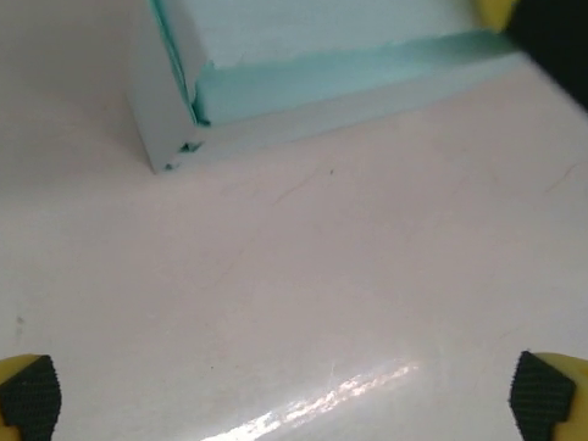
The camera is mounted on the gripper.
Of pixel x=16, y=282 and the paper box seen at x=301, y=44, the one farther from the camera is pixel x=16, y=282.
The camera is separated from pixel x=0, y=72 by 7.2 inches.
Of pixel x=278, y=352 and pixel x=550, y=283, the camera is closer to pixel x=278, y=352.
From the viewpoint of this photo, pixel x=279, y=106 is 4.9 inches away.
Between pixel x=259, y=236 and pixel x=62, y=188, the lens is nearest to pixel x=62, y=188.
